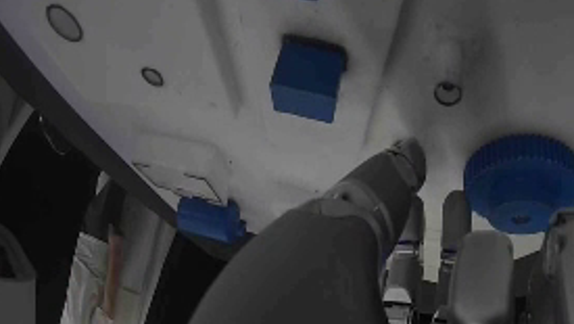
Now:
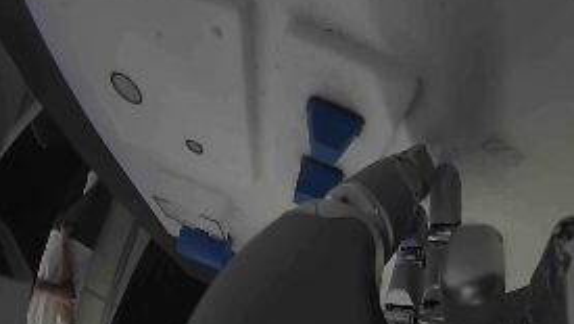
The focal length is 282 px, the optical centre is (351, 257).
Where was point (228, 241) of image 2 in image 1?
[230, 207]
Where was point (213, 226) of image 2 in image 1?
[205, 187]
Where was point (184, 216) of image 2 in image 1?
[176, 182]
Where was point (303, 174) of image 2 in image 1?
[282, 61]
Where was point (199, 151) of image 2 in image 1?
[159, 82]
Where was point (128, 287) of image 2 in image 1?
[160, 279]
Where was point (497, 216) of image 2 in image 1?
out of view
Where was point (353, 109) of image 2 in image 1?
out of view
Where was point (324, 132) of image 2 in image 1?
out of view
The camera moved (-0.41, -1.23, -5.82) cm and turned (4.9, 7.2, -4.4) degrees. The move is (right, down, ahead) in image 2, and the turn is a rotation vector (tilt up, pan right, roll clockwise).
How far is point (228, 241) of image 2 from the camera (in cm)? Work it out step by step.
In image 1: (230, 207)
Lens distortion: too large to triangulate
Depth by eye ≈ 30.1 cm
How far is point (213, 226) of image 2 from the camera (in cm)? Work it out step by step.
In image 1: (205, 187)
Lens distortion: too large to triangulate
Depth by eye ≈ 22.7 cm
